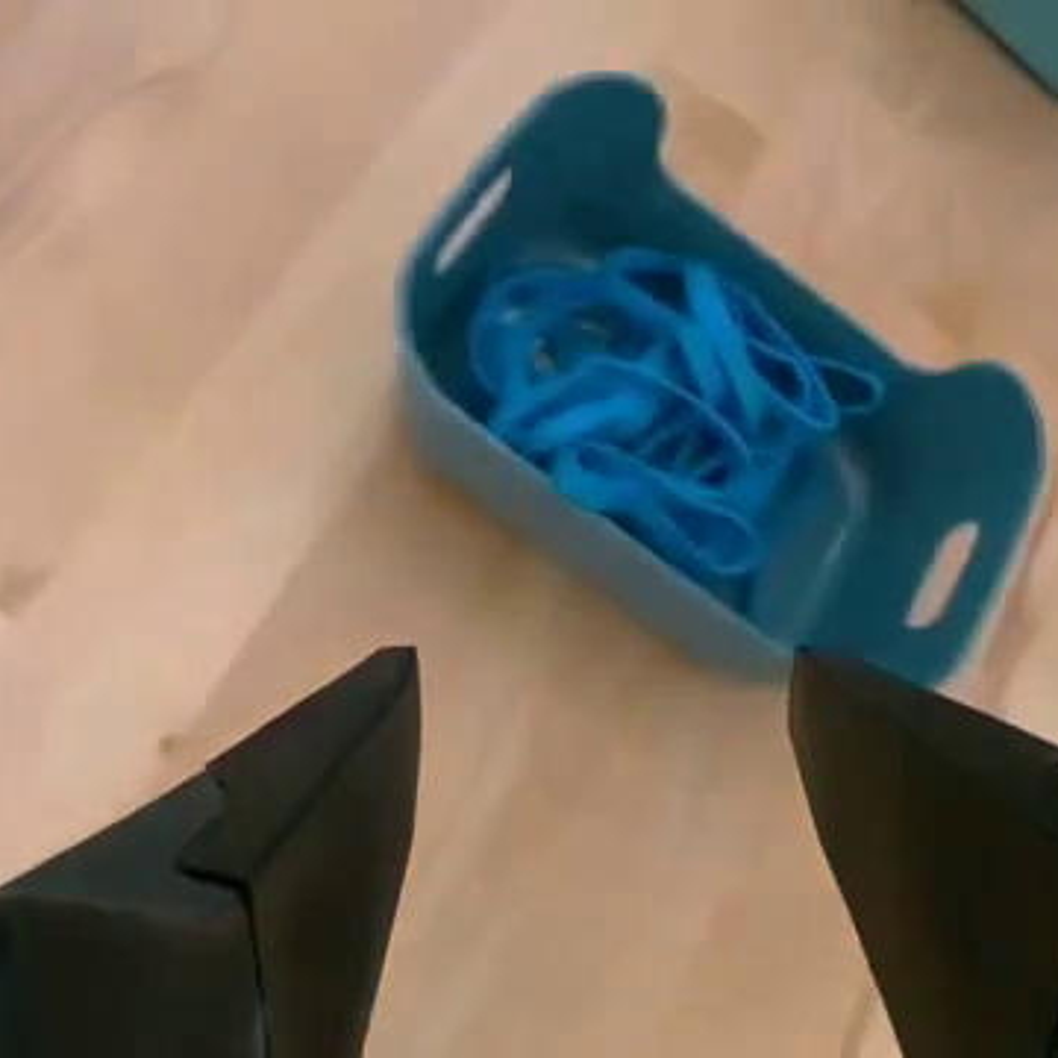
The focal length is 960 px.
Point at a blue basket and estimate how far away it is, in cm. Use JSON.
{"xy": [933, 465], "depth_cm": 26.3}
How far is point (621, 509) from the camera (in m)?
0.22
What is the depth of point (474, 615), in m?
0.25
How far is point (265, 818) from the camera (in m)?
0.07
